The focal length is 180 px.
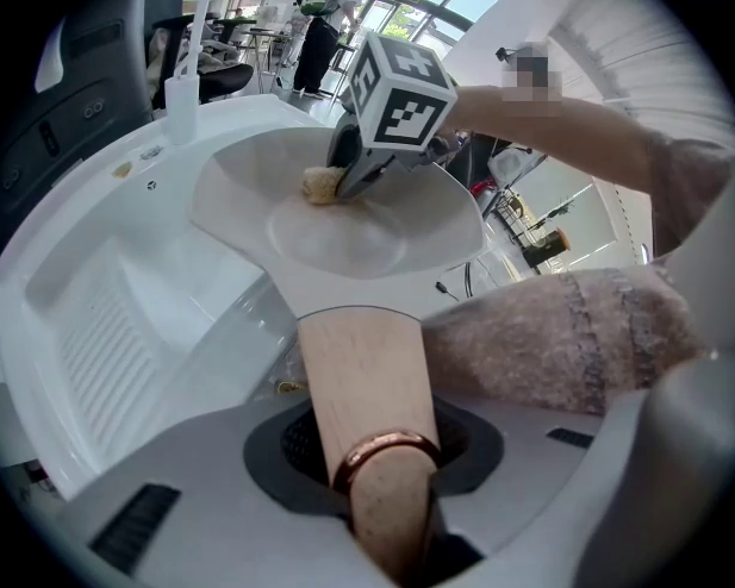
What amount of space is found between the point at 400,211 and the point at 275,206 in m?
0.167

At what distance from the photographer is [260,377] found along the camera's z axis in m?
0.135

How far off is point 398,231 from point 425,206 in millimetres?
49

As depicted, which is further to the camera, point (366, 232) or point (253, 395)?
point (366, 232)

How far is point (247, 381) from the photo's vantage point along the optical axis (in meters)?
0.131

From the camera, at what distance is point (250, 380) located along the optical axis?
5.20 inches

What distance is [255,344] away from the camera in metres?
0.147

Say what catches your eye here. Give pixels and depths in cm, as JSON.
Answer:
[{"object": "pan", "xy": [385, 235], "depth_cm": 22.5}]

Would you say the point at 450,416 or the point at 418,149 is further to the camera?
the point at 418,149

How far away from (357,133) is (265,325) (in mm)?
237

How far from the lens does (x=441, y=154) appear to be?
18.1cm

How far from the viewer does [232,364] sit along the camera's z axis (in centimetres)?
13.5

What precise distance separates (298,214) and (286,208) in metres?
0.019

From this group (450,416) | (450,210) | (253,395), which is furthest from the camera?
(450,210)

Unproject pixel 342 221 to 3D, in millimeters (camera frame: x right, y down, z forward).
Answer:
(-33, -94, 224)

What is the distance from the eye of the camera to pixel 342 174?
0.224 meters

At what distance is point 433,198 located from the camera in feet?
0.683

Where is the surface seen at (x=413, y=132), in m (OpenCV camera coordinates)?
(0.039, -0.139, 0.121)
